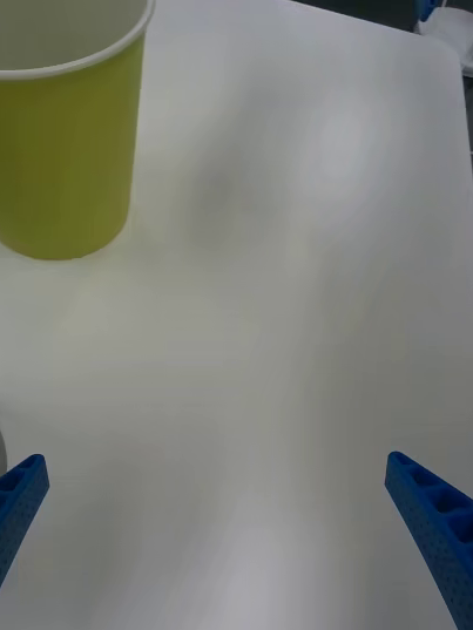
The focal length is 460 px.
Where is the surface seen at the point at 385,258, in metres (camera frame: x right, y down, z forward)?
(0.179, -0.068, 0.566)

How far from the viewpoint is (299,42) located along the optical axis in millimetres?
759

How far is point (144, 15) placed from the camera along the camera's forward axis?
1.081 feet

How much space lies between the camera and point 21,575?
0.341 metres

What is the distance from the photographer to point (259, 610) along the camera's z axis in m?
0.358

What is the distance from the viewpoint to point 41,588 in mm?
339

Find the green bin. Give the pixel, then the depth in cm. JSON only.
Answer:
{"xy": [46, 147], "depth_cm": 34.1}

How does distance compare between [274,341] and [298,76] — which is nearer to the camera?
[274,341]

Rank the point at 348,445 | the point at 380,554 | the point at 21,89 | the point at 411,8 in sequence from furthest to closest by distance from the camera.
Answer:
the point at 411,8 → the point at 348,445 → the point at 380,554 → the point at 21,89

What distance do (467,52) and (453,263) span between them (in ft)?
7.018

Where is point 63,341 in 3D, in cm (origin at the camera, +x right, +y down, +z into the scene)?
(-16.8, 2.6, 44.2)

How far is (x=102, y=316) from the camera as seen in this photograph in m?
0.462

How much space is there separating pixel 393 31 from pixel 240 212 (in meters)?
0.530

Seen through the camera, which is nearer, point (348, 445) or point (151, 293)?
point (348, 445)

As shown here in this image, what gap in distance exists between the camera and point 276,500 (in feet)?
1.321

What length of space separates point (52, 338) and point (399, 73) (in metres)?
0.688

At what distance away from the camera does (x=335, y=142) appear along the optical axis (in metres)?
0.654

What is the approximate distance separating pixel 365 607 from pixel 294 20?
2.768ft
